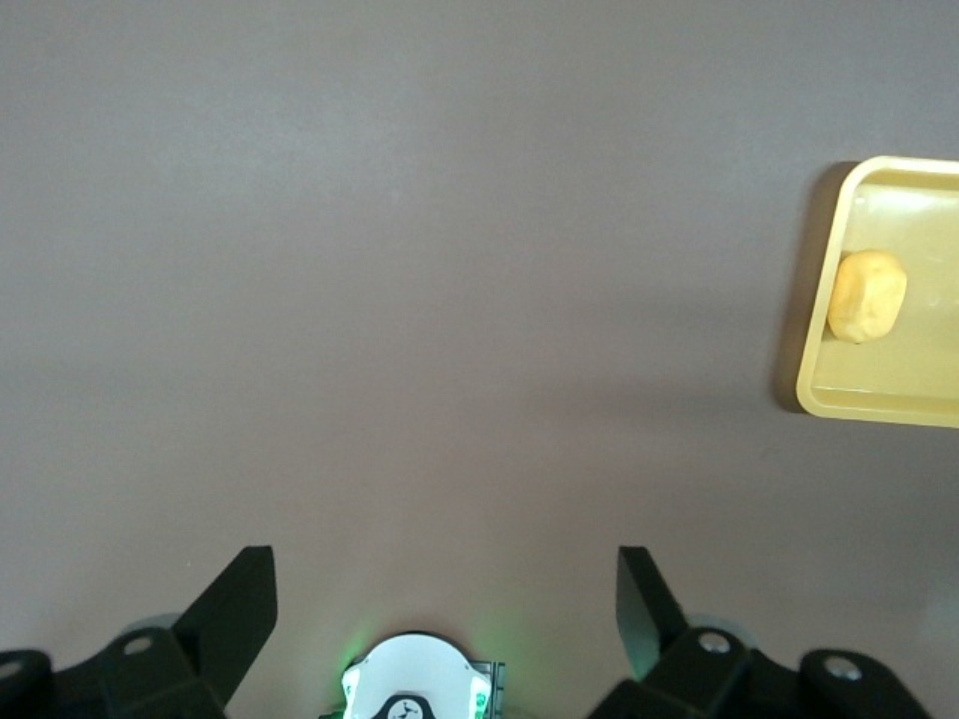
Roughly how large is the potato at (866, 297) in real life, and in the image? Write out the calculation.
True size ≈ 9.3 cm
Opposite edges: (854, 344), (879, 250)
Size in pixels = √((879 − 854)² + (344 − 250)²) = 97 px
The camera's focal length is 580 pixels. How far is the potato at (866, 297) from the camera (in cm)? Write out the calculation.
Distance = focal length × true size ÷ size in pixels = 580 × 9.3 ÷ 97 = 55.6 cm
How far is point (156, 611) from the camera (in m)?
0.717
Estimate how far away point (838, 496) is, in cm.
64.9
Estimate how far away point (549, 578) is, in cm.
68.7
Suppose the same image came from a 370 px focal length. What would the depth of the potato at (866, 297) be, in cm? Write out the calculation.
Distance = focal length × true size ÷ size in pixels = 370 × 9.3 ÷ 97 = 35.5 cm
